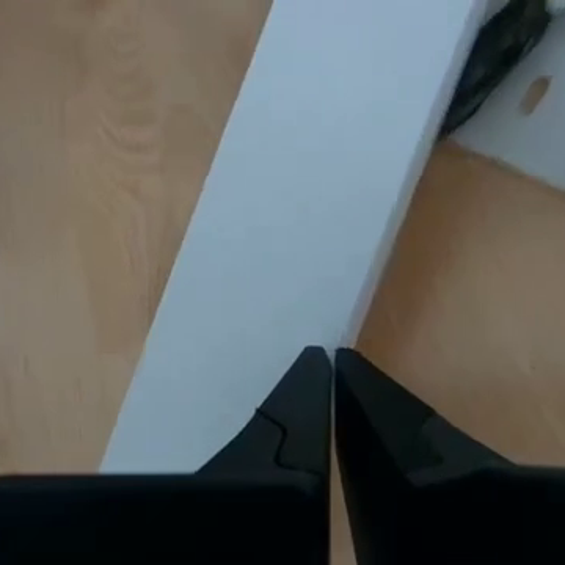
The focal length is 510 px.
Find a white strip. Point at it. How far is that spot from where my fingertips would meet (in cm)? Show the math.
Where the fingertips would meet: at (321, 371), depth ≈ 10.9 cm
White strip: at (346, 91), depth ≈ 12.3 cm
Ahead = object depth - fingertip depth = 12.3 - 10.9 = 1.4 cm
Right of the fingertips ≈ 0.7 cm
Down from the fingertips ≈ -6.5 cm
Distance = √(ahead² + right² + down²) = √(1.4² + 0.7² + (-6.5)²) = 6.7 cm
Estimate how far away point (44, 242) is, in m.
0.214
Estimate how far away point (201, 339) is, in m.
0.131
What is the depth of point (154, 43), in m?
0.219
